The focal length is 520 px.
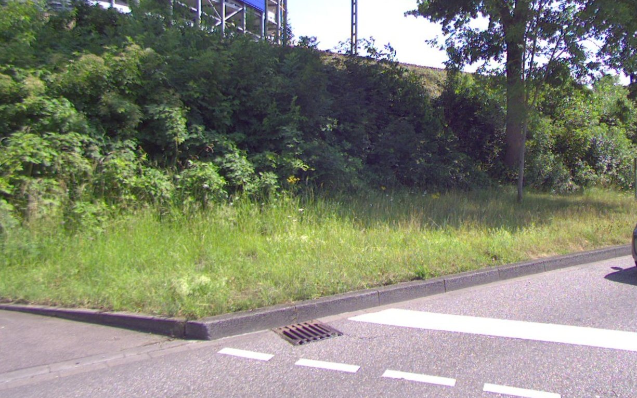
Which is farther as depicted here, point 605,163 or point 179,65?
point 605,163

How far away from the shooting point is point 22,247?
21.4 ft

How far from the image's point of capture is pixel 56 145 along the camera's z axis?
7.95m

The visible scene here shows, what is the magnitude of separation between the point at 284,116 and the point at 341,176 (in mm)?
1785

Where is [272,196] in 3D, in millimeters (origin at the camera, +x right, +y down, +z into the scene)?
(-829, -47, 9590)

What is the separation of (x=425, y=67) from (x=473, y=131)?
26.1 ft

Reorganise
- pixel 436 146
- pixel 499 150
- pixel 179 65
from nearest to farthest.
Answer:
pixel 179 65 → pixel 436 146 → pixel 499 150

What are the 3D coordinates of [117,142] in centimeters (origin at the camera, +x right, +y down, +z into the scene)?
(-325, -90, 876)

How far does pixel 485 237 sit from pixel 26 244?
6.25 metres

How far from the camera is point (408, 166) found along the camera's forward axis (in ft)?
43.8

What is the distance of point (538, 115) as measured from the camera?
20845 mm

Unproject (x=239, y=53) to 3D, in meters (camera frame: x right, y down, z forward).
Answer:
(-1.80, -3.23, 11.89)

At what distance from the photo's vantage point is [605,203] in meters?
14.4

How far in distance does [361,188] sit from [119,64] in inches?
221

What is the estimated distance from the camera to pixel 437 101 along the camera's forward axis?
75.5 feet

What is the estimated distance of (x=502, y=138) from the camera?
19.9m

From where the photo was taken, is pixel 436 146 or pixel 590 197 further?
pixel 436 146

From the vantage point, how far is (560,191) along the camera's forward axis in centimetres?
1815

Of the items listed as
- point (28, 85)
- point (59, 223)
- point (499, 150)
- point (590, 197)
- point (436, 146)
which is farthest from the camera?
point (499, 150)

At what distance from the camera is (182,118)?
32.3ft

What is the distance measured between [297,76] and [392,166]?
12.4 feet

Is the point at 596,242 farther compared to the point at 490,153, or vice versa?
the point at 490,153

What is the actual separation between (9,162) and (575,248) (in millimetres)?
8375
